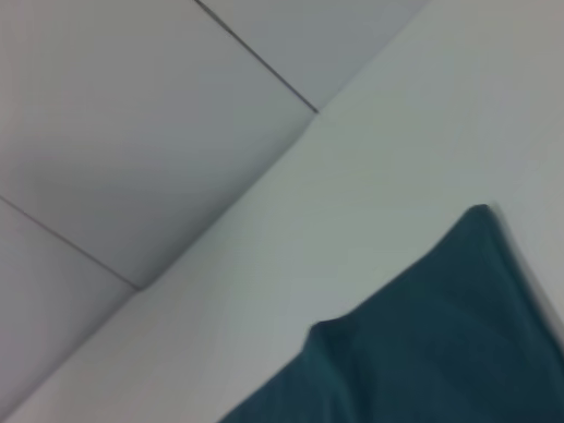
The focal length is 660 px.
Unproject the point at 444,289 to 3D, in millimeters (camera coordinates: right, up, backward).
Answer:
(110, -53, -444)

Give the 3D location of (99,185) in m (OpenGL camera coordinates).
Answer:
(-0.250, 0.035, -0.926)

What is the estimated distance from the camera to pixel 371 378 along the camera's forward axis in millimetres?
444

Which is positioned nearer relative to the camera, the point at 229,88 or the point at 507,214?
the point at 507,214

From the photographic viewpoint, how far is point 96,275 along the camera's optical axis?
100.4 centimetres

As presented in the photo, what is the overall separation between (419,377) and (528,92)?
0.828 feet

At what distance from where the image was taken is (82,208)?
94.5 cm

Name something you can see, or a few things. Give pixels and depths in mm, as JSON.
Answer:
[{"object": "shirt", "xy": [446, 365], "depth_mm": 397}]

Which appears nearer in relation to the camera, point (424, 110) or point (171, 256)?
point (424, 110)

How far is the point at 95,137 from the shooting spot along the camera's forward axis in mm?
889

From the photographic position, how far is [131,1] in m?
0.799

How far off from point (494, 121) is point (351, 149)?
0.214 meters

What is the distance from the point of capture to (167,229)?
3.158 ft

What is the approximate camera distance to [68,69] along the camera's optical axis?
84.2cm

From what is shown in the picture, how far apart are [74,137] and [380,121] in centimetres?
41.9

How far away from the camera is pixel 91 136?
34.96 inches

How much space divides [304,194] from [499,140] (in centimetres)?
27.9

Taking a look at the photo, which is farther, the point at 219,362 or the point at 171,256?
the point at 171,256
